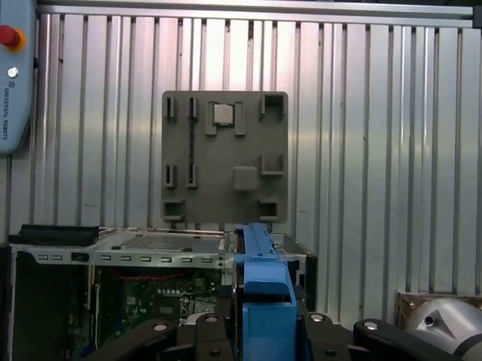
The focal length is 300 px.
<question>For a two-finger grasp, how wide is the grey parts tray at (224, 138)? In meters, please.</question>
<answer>Approximately 0.202 m.</answer>
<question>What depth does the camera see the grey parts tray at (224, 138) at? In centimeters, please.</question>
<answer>Approximately 49.0 cm.</answer>
